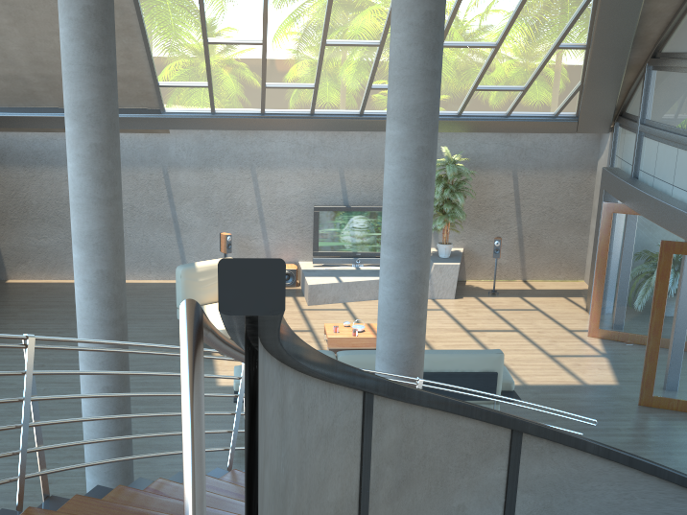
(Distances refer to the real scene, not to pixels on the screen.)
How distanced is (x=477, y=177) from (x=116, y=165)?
9.80 metres

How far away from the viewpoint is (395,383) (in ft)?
12.7

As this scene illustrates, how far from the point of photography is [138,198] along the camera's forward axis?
47.6 feet

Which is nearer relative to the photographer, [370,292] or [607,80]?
[607,80]

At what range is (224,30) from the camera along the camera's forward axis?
10.8m

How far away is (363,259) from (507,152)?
309 cm

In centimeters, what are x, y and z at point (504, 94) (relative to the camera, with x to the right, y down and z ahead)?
(236, -240, 1289)

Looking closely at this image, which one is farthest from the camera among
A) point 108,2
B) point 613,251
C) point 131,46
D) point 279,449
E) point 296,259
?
point 296,259

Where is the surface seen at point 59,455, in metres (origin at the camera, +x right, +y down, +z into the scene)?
(-2.85, 1.98, 8.31)

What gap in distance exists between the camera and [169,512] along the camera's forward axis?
3823mm

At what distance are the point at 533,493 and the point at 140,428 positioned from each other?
489 cm

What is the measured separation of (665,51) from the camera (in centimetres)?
1154

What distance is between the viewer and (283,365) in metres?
2.38

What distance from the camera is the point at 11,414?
9.19 metres

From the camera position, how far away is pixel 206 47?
11.1 metres

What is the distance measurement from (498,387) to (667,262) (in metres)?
2.45

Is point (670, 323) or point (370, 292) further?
point (370, 292)

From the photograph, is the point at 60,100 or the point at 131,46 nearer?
the point at 131,46

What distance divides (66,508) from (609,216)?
32.8 ft

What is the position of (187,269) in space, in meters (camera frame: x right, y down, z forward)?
(-2.18, 0.17, 11.79)

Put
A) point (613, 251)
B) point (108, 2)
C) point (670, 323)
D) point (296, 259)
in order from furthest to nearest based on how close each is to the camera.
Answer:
point (296, 259) > point (613, 251) > point (670, 323) > point (108, 2)

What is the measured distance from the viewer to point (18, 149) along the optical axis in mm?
14102

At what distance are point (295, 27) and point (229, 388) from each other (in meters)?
4.58
